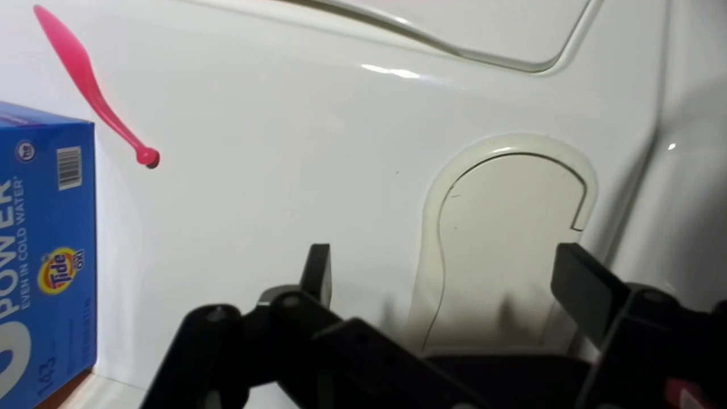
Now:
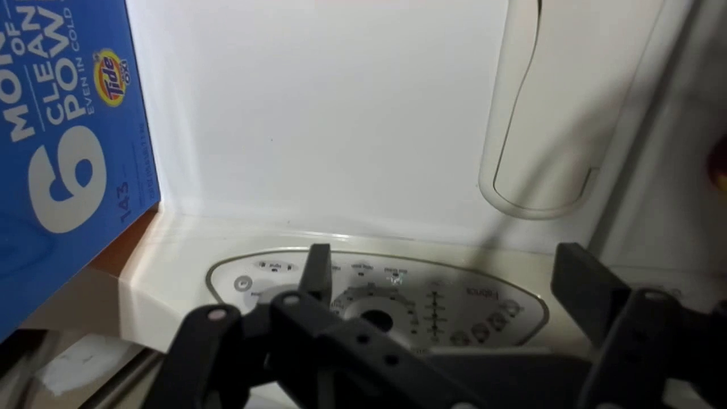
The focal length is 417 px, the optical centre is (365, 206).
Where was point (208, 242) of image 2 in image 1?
out of view
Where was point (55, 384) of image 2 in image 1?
out of view
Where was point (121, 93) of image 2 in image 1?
[69, 279]
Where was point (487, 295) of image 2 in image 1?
out of view
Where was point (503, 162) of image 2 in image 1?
hidden
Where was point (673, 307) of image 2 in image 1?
on the gripper
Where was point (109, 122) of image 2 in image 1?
[45, 309]
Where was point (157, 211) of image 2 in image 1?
[90, 372]
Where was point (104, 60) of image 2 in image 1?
[55, 257]
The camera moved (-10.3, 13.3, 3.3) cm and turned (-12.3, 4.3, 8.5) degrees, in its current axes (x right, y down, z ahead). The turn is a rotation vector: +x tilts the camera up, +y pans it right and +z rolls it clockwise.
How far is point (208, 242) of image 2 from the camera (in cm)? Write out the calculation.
In image 1: out of view, so can't triangulate
Depth ≈ 45.5 cm
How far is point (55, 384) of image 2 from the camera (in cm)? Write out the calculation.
In image 1: out of view, so can't triangulate
Depth ≈ 73.9 cm
